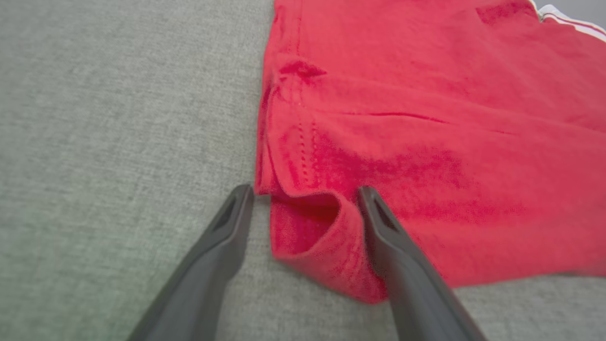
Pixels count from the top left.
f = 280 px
depth margin point [520, 117] over point [36, 258]:
5.1cm
depth margin point [268, 94] over point [249, 251]:
3.0cm
depth margin point [503, 154] over point [242, 208]:
2.6cm
point-to-point distance point [592, 278]–point [242, 208]:
14.6cm
point-to-point distance point [249, 251]–point [268, 94]:
6.6cm
depth reading for point [592, 278]:
10.5cm
